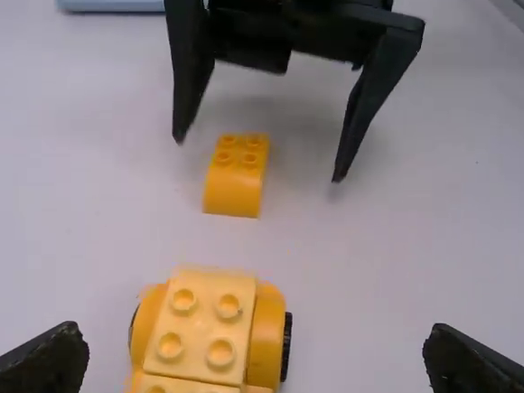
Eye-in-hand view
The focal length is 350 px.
do i go right to grab the wheeled yellow car at column 200, row 341? Return a boolean. Answer: False
